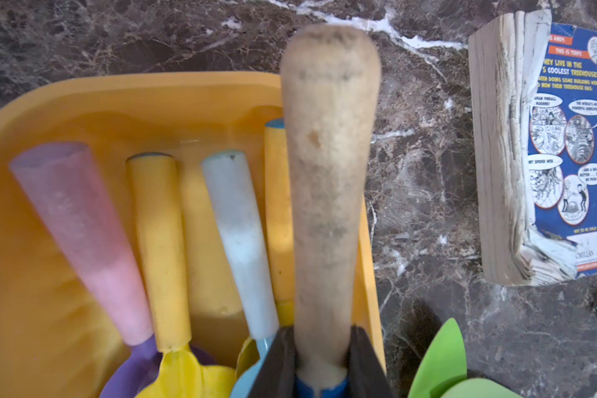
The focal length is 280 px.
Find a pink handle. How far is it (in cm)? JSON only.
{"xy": [80, 229], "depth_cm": 11.9}
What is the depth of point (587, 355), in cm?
26.7
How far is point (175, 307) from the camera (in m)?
0.154
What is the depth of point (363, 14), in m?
0.213
